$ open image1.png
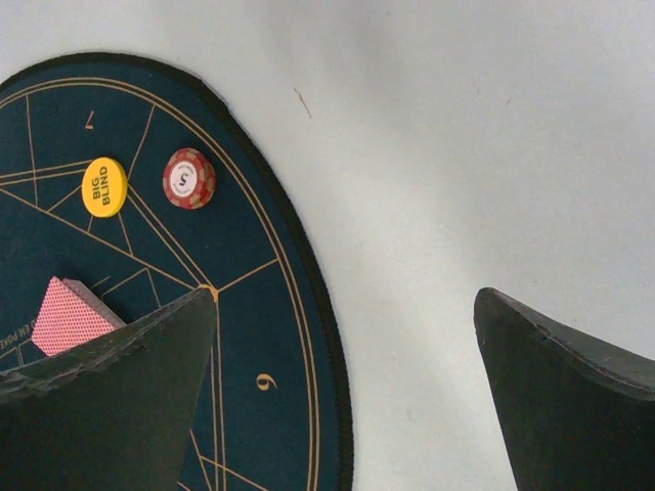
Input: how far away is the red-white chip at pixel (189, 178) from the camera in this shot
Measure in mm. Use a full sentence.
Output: Looking through the camera, the red-white chip at pixel (189, 178) is about 324 mm away.
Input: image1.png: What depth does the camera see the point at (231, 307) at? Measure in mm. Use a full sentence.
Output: The z-distance from the camera to the point at (231, 307) is 322 mm.
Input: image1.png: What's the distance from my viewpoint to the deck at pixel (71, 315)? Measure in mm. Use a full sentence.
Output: In camera coordinates, the deck at pixel (71, 315) has a depth of 374 mm.
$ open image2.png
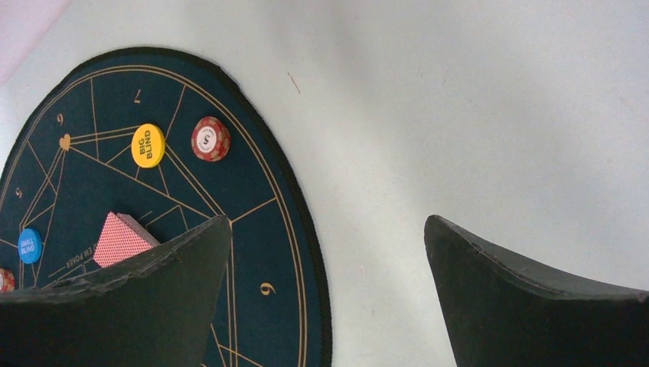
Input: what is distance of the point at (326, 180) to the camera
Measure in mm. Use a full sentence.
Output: The point at (326, 180) lies at roughly 292 mm from the camera.
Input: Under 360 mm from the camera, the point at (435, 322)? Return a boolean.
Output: True
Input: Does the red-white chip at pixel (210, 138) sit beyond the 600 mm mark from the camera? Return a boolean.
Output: False
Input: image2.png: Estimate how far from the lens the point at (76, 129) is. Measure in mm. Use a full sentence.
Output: In camera coordinates, the point at (76, 129) has a depth of 434 mm.
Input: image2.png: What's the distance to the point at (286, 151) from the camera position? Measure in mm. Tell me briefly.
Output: The depth of the point at (286, 151) is 309 mm.
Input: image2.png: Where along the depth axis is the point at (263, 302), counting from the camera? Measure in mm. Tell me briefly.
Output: The depth of the point at (263, 302) is 309 mm.
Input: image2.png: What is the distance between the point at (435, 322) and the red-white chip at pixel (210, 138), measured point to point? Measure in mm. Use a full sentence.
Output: The real-world distance between the point at (435, 322) and the red-white chip at pixel (210, 138) is approximately 260 mm.
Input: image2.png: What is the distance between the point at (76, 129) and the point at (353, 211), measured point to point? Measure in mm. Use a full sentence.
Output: The point at (76, 129) and the point at (353, 211) sit about 399 mm from each other.
